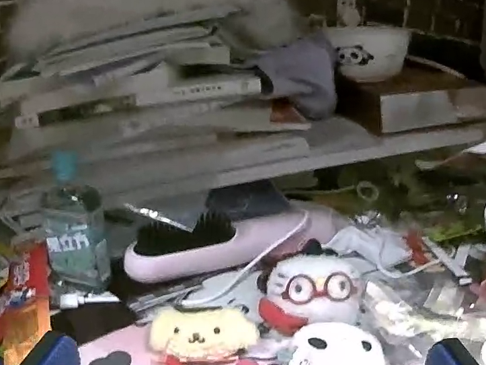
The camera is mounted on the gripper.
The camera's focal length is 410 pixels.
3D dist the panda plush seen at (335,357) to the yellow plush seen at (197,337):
8 centimeters
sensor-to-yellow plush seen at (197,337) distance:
25 centimeters
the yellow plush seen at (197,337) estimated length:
7 centimeters
